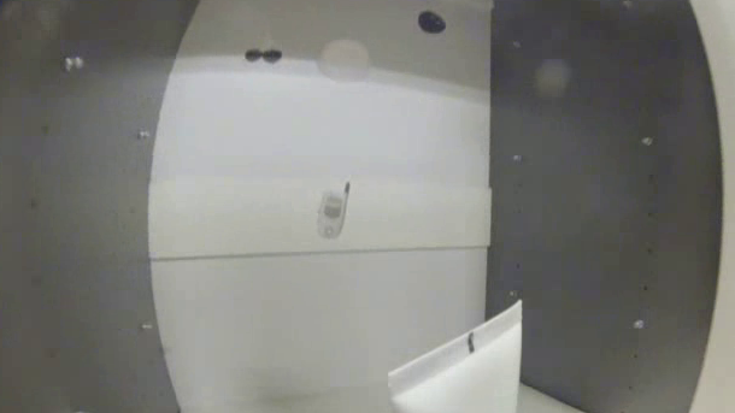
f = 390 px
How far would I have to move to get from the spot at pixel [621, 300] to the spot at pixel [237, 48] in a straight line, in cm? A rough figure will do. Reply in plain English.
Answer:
The distance is about 51 centimeters.
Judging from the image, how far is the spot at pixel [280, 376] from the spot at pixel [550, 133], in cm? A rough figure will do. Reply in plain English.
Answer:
That's roughly 45 centimeters.
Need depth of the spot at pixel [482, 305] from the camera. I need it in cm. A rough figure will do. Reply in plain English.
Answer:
48 centimeters or so.
